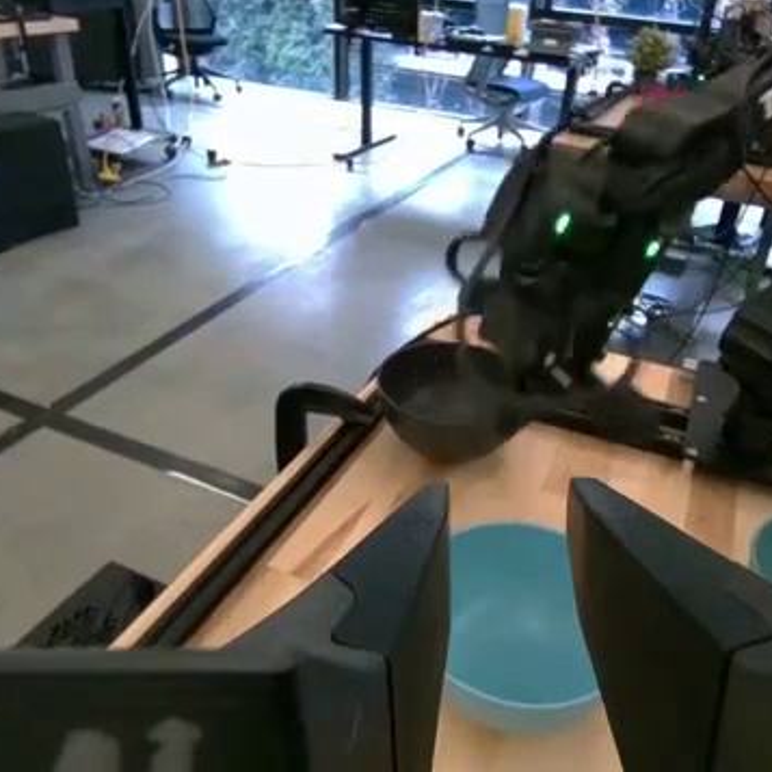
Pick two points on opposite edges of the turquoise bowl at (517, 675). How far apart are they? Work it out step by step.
Real span ≈ 14.4 cm
Edge pixels: (487, 526), (531, 731)
Apparent span = √((531 - 487)² + (731 - 526)²) = 210 px
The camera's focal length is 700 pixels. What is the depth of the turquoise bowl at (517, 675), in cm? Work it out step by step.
Distance = focal length · real span / apparent span = 700 · 14.4 / 210 = 48.0 cm
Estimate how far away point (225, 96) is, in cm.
552.5
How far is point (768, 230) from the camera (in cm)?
278.8
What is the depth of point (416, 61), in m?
4.948
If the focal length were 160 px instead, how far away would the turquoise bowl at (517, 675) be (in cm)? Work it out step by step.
Distance = focal length · real span / apparent span = 160 · 14.4 / 210 = 11.0 cm
